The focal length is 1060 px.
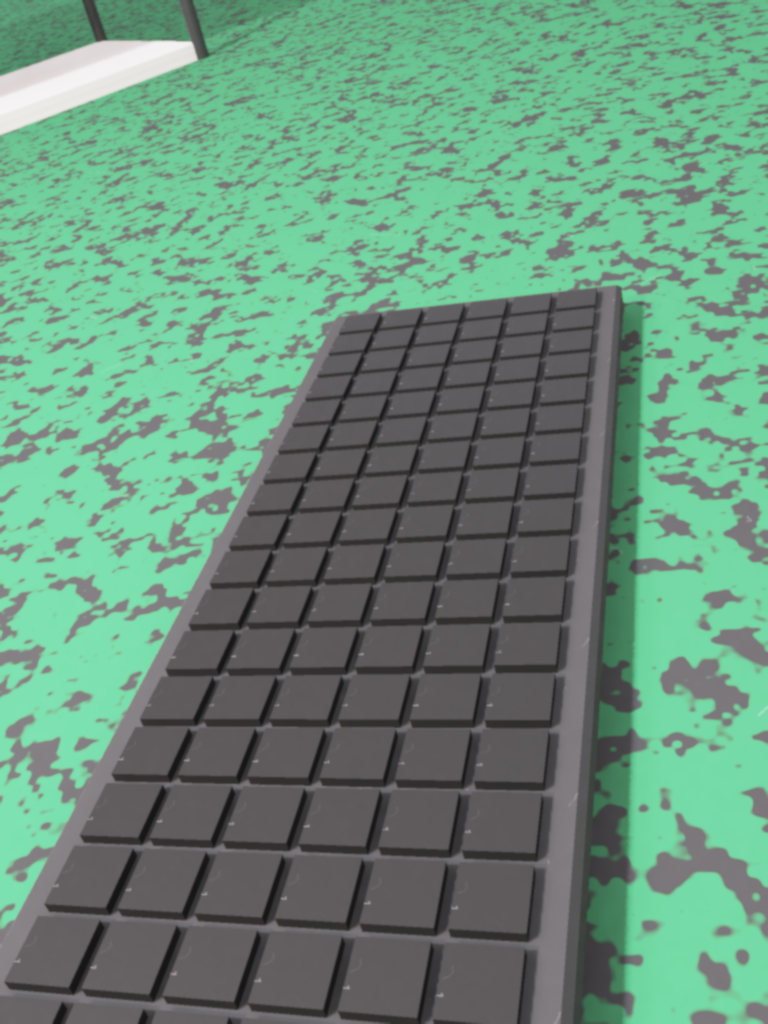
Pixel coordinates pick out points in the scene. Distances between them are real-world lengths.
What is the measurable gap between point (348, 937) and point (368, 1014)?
0.020 meters

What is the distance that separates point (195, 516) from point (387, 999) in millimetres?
226

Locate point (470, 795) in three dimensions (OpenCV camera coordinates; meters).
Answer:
(0.020, 0.066, 0.245)

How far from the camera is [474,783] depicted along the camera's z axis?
245 mm

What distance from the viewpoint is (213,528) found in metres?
0.389

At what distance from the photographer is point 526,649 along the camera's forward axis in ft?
0.906

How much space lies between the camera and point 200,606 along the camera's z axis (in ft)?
1.058

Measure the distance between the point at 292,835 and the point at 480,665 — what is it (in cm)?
6.5

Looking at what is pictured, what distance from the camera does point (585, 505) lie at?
327 mm

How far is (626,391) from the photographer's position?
40.5cm

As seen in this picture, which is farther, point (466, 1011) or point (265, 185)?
point (265, 185)

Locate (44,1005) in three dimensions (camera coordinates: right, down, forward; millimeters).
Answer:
(-71, 103, 221)

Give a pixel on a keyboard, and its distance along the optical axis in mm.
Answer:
(366,706), 272 mm

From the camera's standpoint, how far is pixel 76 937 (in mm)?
233

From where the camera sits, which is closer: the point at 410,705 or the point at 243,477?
the point at 410,705

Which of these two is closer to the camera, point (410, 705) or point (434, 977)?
point (434, 977)

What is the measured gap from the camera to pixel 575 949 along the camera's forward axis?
210 millimetres

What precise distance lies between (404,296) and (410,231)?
9.0 centimetres
